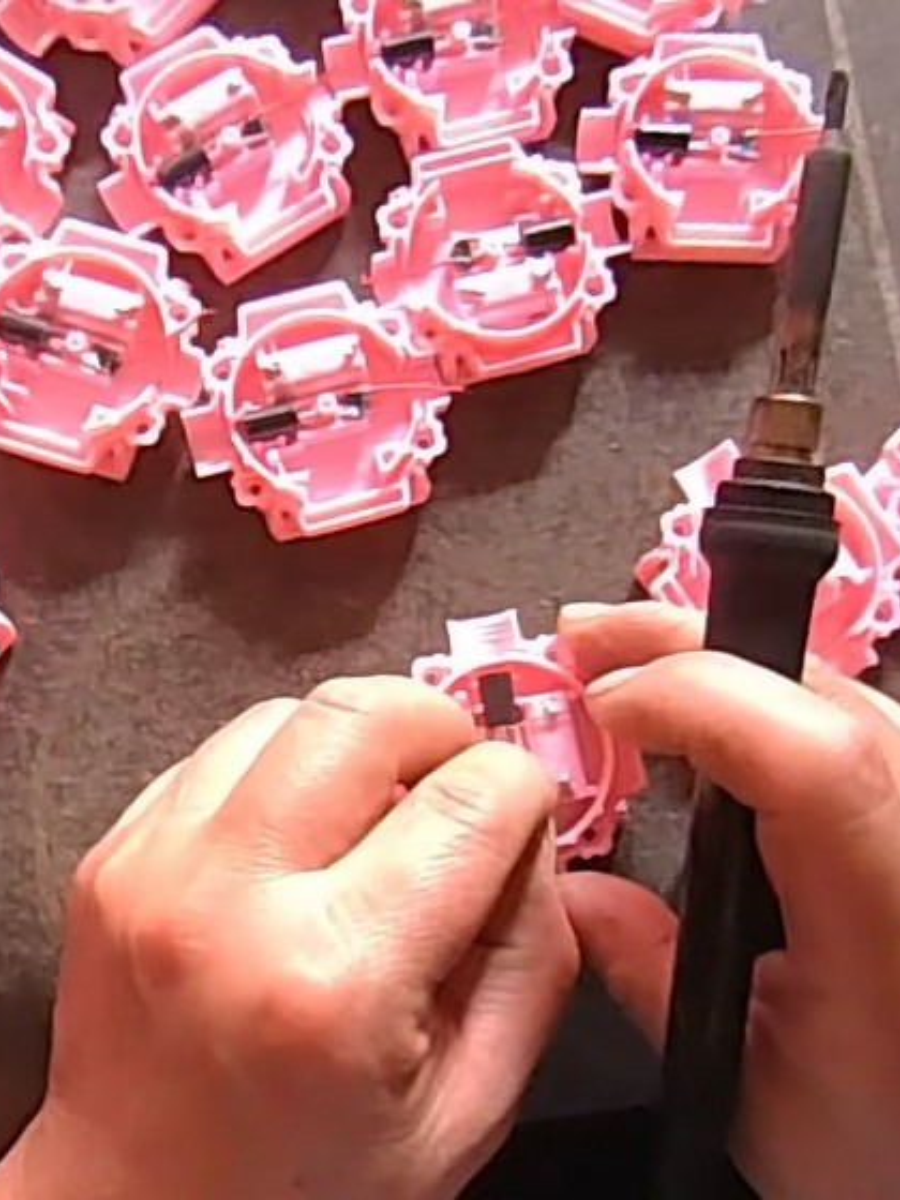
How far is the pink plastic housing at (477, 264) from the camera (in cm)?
27.9
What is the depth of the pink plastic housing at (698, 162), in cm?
28.9
